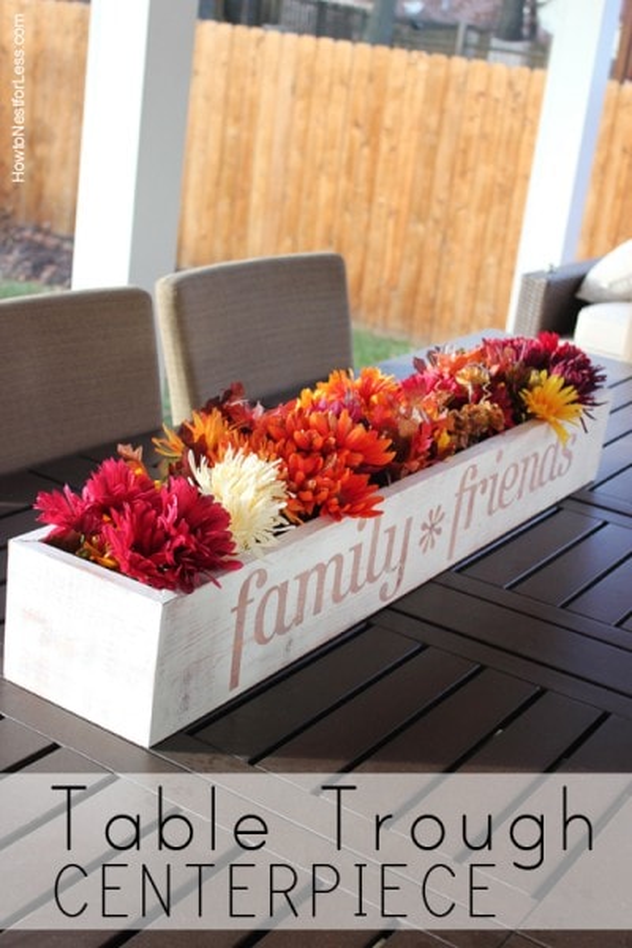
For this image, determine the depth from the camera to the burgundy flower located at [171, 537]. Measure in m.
Maybe 1.624 m.
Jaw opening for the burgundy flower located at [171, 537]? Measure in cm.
Something like 10.5 cm.
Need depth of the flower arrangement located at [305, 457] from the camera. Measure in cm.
The camera is 180.7 cm from the flower arrangement located at [305, 457].
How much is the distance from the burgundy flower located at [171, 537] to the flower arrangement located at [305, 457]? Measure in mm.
224 mm or so.
